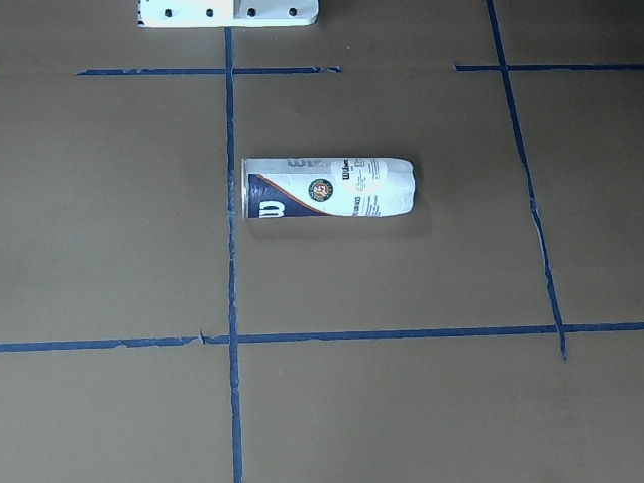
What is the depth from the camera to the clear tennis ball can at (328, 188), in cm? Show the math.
Physical size: about 21.5 cm
Edge pixels: (241, 188), (416, 188)
Apparent size = 416 - 241 = 175 px
Focal length: about 700 px
Distance = focal length * physical size / apparent size = 700 * 21.5 / 175 = 86.0 cm
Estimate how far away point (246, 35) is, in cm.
102.3
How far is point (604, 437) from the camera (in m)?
0.81
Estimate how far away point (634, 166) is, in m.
0.96
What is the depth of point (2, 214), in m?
0.88
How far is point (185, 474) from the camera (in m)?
0.77
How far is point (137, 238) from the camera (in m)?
0.88
